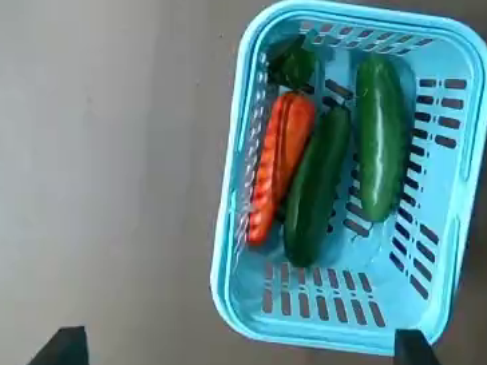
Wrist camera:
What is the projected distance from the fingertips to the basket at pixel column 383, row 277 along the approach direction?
36.6 cm.
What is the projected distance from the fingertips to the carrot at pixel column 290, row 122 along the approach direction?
36.0 cm.
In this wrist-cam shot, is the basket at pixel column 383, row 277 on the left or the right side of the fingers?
Right.
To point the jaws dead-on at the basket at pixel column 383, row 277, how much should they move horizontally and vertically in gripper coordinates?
Right by 12.0 cm / down by 11.8 cm.
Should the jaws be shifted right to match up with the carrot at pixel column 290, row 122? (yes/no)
Yes.
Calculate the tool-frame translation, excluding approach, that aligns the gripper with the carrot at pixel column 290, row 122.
Right by 2.5 cm / up by 4.2 cm.
